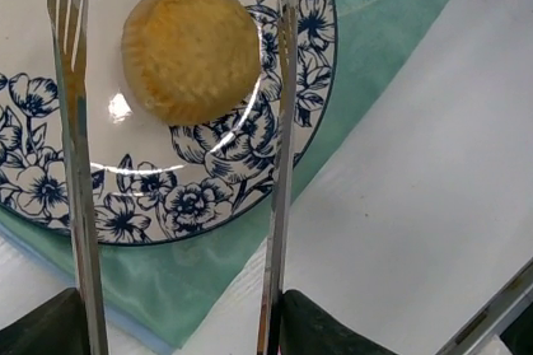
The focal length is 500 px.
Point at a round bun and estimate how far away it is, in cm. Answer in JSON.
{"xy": [190, 45], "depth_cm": 22.1}
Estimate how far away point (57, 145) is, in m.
0.247
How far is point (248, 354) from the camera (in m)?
0.286
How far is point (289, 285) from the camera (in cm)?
29.0
